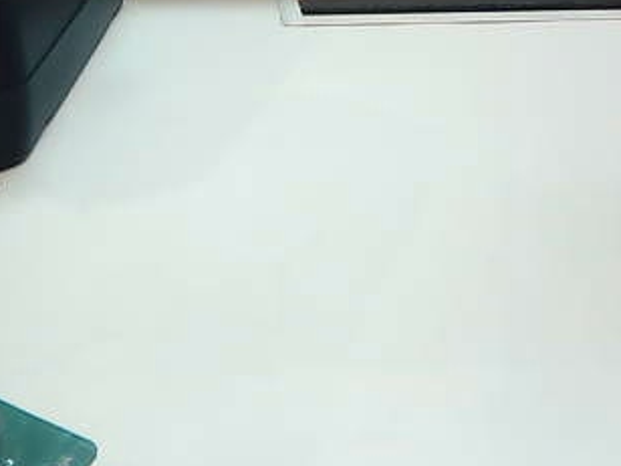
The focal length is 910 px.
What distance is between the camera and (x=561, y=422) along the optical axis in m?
0.32

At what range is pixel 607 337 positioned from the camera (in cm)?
35.6

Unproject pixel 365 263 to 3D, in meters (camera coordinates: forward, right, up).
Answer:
(0.385, 0.023, -0.012)

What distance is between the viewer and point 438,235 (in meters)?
0.40

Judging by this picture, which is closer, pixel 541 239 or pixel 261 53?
pixel 541 239

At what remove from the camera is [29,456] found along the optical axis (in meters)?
0.26

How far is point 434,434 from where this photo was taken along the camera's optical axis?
30.9cm

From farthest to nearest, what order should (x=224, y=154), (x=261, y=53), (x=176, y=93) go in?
(x=261, y=53) > (x=176, y=93) > (x=224, y=154)

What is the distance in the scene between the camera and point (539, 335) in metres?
0.35

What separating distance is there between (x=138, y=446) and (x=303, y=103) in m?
0.26

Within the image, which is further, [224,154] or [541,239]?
[224,154]

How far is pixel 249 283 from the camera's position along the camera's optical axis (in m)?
0.37

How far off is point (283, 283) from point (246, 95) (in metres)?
0.17

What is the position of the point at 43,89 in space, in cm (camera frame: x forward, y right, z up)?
(44.6, -13.4, 7.2)

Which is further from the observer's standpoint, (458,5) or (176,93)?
(458,5)

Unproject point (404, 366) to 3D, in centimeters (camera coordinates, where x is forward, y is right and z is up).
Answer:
(33.5, 3.3, -4.7)

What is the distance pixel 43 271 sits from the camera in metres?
0.37

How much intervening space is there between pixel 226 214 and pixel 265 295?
0.197 ft

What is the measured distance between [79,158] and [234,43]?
16.6 centimetres

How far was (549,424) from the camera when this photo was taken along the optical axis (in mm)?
317

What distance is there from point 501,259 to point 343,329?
8.3 cm

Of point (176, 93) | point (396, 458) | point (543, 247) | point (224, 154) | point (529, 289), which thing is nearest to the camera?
point (396, 458)

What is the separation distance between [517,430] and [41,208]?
222 mm
